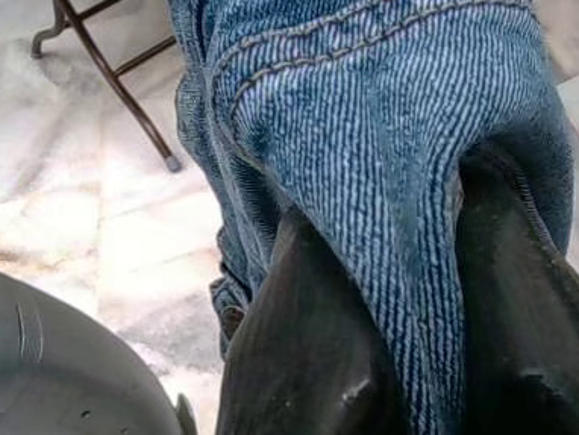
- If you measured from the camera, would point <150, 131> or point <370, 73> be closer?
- point <370, 73>
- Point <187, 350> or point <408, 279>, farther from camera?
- point <187, 350>
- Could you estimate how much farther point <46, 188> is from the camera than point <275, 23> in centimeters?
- 108 cm
